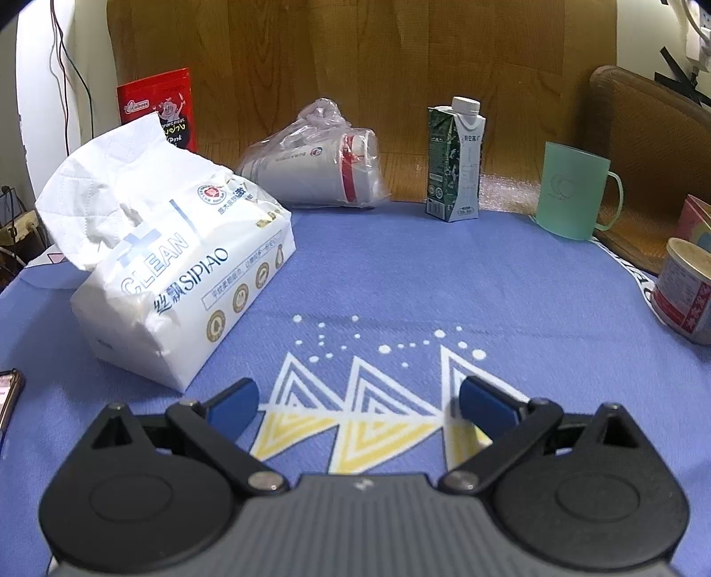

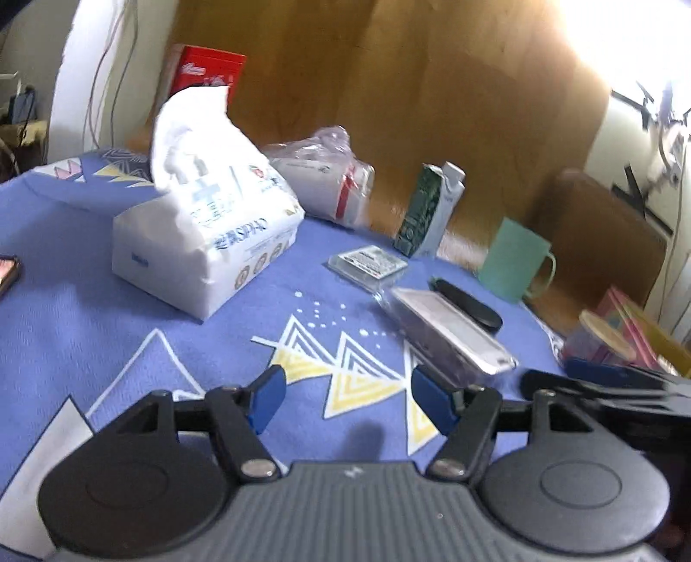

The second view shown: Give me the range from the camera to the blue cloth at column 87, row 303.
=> 0.141 metres.
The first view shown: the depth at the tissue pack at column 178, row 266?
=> 0.144 metres.
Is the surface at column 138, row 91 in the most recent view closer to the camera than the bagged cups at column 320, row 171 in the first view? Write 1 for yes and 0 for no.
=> 0
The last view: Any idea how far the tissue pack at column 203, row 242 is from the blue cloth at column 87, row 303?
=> 0.088 metres.
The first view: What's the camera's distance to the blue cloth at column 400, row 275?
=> 0.230 metres.
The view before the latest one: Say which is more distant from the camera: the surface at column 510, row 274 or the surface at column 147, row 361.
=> The surface at column 510, row 274.
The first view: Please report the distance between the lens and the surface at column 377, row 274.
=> 0.232 metres.
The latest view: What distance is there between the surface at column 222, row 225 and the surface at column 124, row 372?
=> 0.096 metres.
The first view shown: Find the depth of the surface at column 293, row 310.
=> 0.198 metres.
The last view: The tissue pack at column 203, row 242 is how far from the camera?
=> 0.153 metres.
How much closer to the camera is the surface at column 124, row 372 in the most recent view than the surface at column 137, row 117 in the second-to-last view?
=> 0.128 metres.
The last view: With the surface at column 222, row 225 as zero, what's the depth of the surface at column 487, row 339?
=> 0.061 metres.
